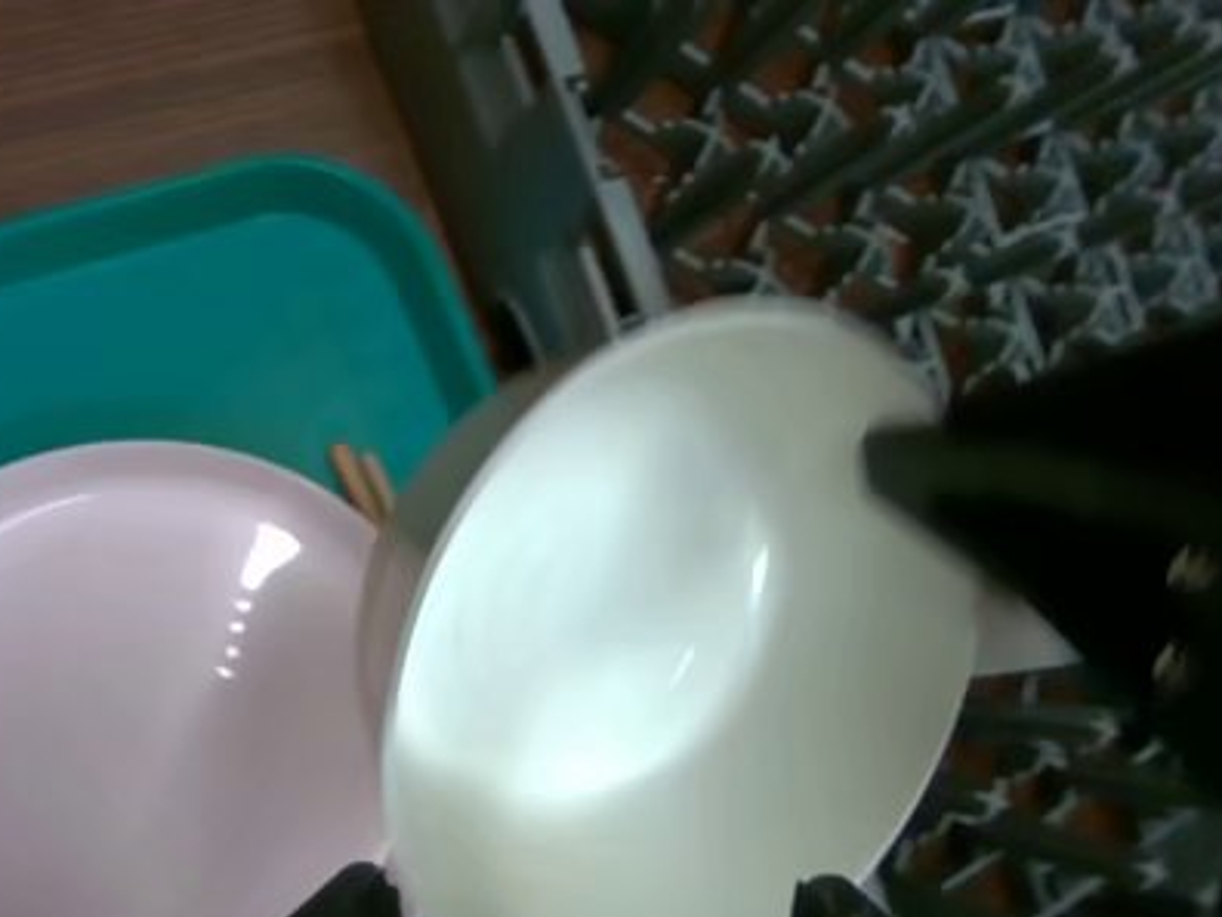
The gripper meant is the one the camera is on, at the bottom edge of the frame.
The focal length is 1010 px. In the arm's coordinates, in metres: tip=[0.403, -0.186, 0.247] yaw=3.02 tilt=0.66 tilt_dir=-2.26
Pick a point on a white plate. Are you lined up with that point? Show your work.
White plate: pixel (72, 767)
Where the gripper would land, going straight down: (303, 721)
Error right in the picture ≈ -0.066 m
Error up in the picture ≈ -0.012 m
Picture right, in the arm's axes = (cos(yaw), sin(yaw)) = (cos(3.02), sin(3.02)) = (-0.993, 0.121)
Picture up, in the arm's axes = (-sin(yaw), cos(yaw)) = (-0.121, -0.993)
Move = error right × picture right + error up × picture up = -0.066 × (-0.993, 0.121) + (-0.012) × (-0.121, -0.993) = (0.067, 0.004) m
Target = tip + move = (0.403, -0.186) + (0.067, 0.004) = (0.470, -0.182) m
Distance to move = √(0.067² + 0.004²) = 0.067 m
Lined up (within 0.02 m)? 0.067 ≥ 0.02, so no
